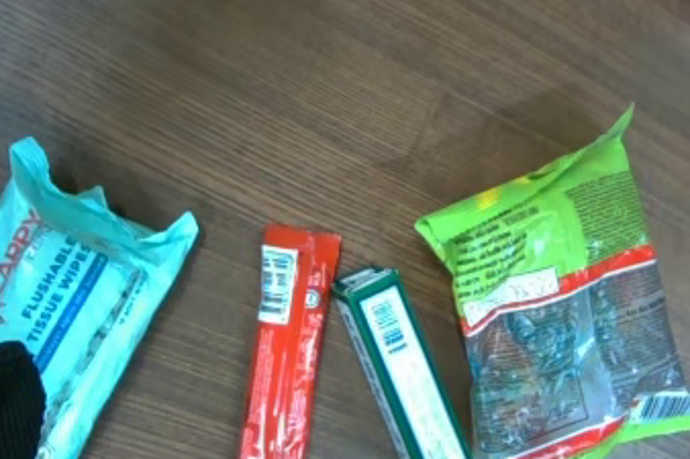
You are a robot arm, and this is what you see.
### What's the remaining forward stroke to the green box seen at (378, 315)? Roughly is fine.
Around 0.15 metres.

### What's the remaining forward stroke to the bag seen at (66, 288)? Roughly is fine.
Around 0.12 metres.

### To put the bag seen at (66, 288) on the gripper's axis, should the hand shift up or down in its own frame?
Down.

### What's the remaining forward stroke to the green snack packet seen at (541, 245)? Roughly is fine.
Around 0.18 metres.

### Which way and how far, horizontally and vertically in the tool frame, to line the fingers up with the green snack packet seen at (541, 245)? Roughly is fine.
Right: 0.08 metres; down: 0.10 metres.

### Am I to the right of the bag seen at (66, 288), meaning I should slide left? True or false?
True.

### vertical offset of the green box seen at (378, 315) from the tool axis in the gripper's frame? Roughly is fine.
Down: 0.11 metres.

